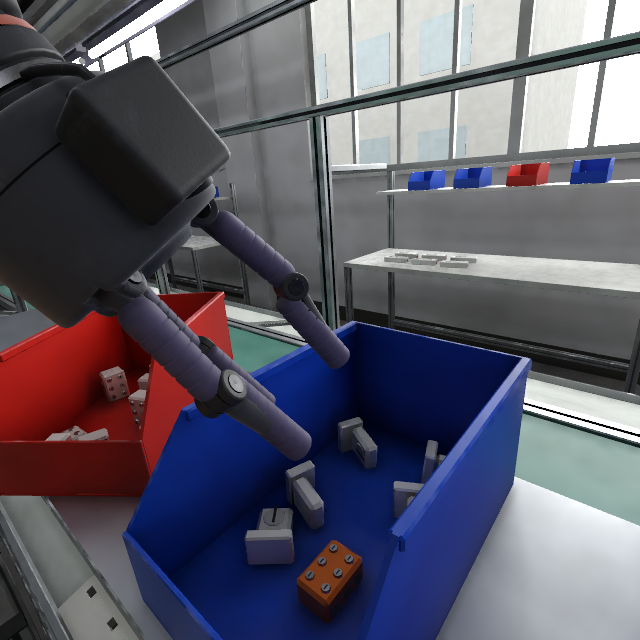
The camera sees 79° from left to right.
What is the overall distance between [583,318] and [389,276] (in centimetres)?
136.7

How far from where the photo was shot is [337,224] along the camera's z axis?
382.6 cm

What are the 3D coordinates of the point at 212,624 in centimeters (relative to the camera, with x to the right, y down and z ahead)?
(-6.1, 17.3, 22.2)

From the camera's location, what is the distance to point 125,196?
0.116 meters

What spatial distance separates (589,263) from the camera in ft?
6.952

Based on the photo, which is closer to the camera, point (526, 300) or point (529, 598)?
point (529, 598)

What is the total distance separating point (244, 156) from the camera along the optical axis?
4.209 m

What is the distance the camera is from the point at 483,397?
0.299 meters

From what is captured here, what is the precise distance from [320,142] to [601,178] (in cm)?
175.6

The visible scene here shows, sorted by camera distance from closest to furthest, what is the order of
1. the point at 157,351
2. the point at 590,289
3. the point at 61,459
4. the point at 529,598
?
the point at 157,351, the point at 529,598, the point at 61,459, the point at 590,289

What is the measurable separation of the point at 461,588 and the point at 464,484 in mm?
85

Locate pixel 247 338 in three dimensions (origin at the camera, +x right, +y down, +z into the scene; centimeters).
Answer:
(-19.1, 4.9, 102.7)

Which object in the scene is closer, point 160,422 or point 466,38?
point 160,422

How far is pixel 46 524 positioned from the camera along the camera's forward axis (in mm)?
601

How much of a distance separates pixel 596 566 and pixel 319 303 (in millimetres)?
4078

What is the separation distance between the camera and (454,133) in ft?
9.718

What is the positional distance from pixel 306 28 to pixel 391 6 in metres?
13.526

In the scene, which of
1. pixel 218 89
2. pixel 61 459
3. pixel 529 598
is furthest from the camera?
pixel 218 89

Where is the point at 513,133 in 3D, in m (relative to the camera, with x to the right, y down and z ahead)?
(1.341, -1.293, 2.703)

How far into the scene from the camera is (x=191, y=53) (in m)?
1.161

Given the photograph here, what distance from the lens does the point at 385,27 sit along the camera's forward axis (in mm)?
14076

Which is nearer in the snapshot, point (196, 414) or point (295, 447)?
point (295, 447)

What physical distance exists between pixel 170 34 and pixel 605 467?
578.3 cm
